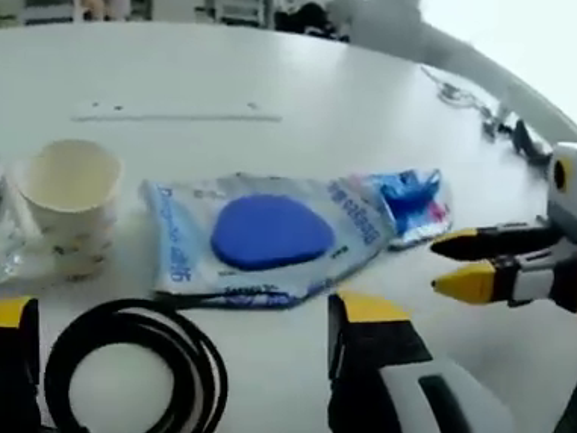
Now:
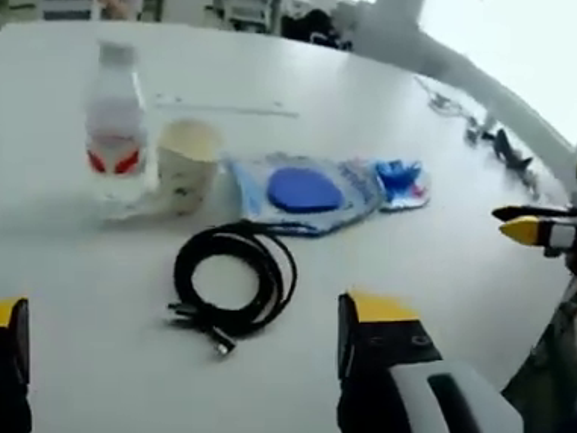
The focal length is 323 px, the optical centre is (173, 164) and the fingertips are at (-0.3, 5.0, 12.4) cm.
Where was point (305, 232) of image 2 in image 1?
[265, 302]
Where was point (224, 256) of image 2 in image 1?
[127, 346]
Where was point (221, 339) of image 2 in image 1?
out of view
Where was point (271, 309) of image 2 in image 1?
out of view
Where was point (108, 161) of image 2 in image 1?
out of view
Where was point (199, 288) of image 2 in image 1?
[76, 402]
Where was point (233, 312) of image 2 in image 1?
out of view
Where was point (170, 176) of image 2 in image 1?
[42, 229]
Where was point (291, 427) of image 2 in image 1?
out of view
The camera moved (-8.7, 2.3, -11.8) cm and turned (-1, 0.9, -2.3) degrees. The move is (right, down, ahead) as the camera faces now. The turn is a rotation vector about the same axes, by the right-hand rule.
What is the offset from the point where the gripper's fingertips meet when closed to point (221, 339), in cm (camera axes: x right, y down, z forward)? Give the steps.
Match in image 1: out of view, so can't triangulate
Depth: about 22.3 cm
Right of the camera: about 3.8 cm
Down from the camera: about 13.7 cm
Offset = (right, down, depth) - fingertips = (3.8, 13.7, 22.3) - (-0.3, 5.0, 12.4) = (4.1, 8.7, 9.9) cm
Between the fingers? no
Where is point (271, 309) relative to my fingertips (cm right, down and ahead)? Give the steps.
Match in image 1: out of view, so can't triangulate
Depth: about 25.2 cm
Right of the camera: about 8.6 cm
Down from the camera: about 12.7 cm
Offset = (right, down, depth) - fingertips = (8.6, 12.7, 25.2) - (-0.3, 5.0, 12.4) = (8.9, 7.7, 12.8) cm
Between the fingers? no
